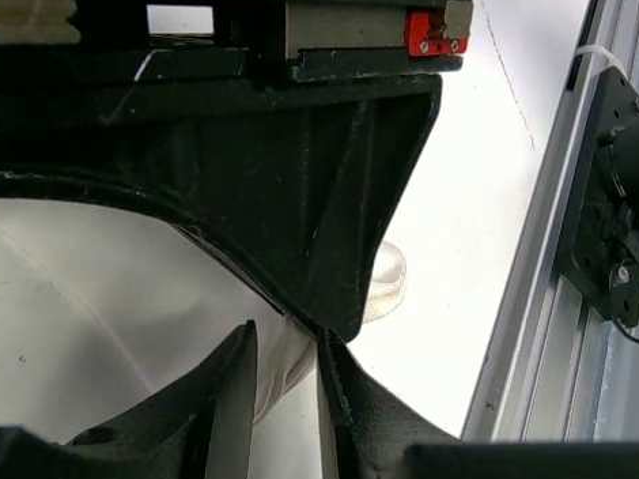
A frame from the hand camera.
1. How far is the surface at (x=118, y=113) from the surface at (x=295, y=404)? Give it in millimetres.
53
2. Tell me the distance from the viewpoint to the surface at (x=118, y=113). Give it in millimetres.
75
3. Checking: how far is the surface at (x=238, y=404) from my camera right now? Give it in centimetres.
8.8
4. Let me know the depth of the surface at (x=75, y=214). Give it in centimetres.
15.8
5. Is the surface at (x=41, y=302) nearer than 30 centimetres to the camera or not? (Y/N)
Y
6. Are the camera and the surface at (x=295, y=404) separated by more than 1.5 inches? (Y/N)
Y
